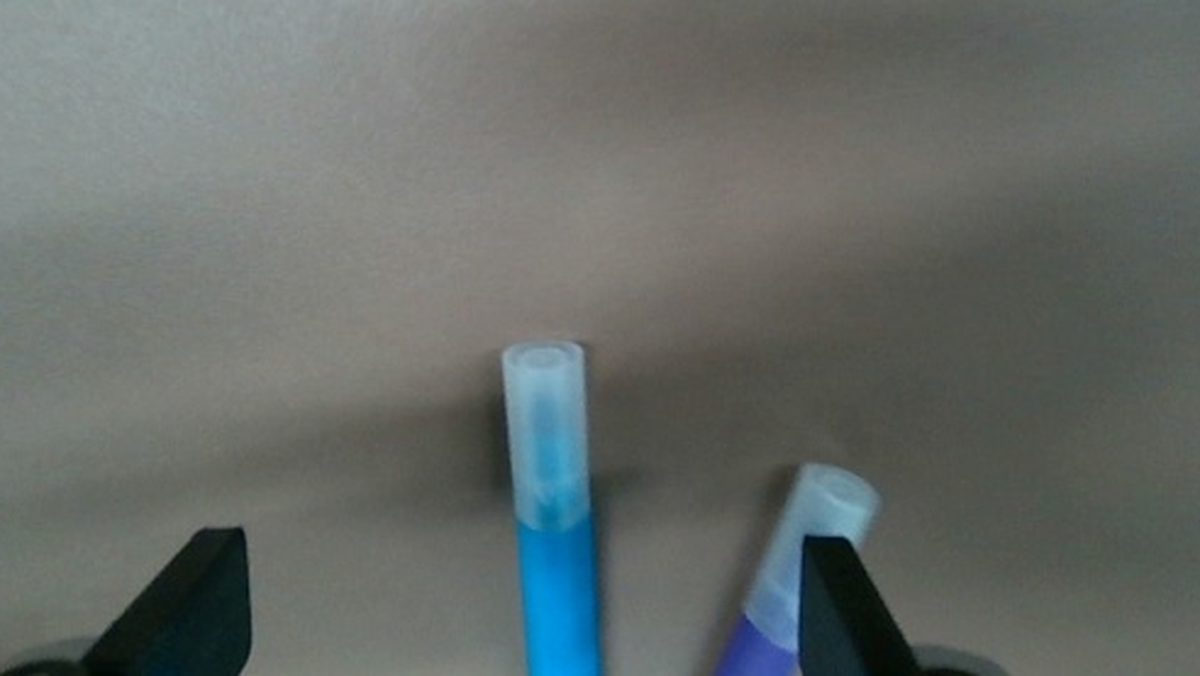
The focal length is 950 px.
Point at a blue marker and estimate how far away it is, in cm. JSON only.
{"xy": [557, 596], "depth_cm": 19.3}
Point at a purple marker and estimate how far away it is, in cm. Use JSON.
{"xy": [767, 674], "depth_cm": 19.8}
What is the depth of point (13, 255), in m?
0.186
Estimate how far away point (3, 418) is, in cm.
19.6
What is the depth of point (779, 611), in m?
0.194
